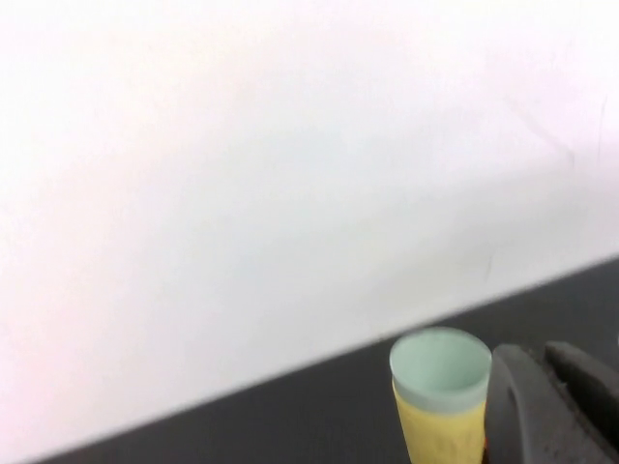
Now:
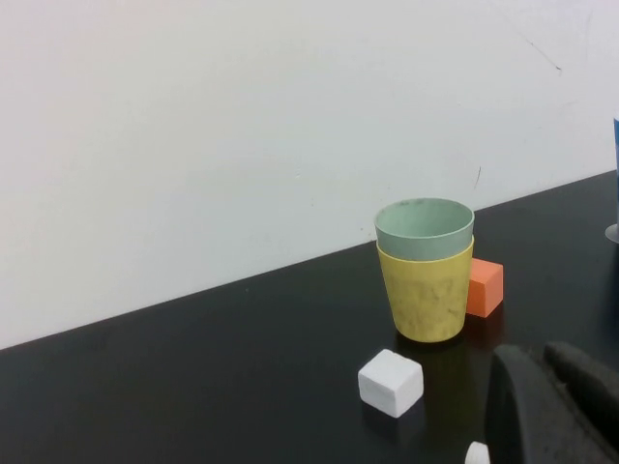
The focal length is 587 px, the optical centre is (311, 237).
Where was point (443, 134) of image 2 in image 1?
[455, 232]
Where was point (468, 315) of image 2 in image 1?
[485, 446]
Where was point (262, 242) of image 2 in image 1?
[273, 347]
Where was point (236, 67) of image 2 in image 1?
[247, 186]
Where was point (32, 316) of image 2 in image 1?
[42, 436]
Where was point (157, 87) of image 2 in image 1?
[168, 211]
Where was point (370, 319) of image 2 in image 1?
[385, 447]
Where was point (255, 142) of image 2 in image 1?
[266, 254]
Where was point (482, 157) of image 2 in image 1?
[494, 250]
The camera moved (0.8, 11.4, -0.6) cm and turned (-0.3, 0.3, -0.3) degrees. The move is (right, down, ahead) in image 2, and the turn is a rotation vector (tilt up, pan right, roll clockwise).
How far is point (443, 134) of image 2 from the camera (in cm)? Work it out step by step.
In image 1: (455, 232)
Lens distortion: small
Corrected for the turn = (455, 232) rotated by (0.3, -0.3, 0.3) degrees = (452, 230)
Parallax in y = 230 - 134 = 96 px
Pixels from centre = 230 - 237 = -7 px
Depth = (focal length × move down - pixels from centre × move ahead) / parallax = (587 × 11.4 - (-7) × (-0.6)) / 96 = (6691.8 - 4.2) / 96 = 6687.6 / 96 = 69.7 cm
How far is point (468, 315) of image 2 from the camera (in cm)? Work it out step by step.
In image 1: (485, 446)
Lens distortion: small
Corrected for the turn = (485, 446) rotated by (0.3, -0.3, 0.3) degrees = (480, 443)
Parallax in y = 443 - 315 = 128 px
Pixels from centre = 443 - 237 = 206 px
Depth = (focal length × move down - pixels from centre × move ahead) / parallax = (587 × 11.4 - 206 × (-0.6)) / 128 = (6691.8 - (-123.6)) / 128 = 6815.4 / 128 = 53.2 cm
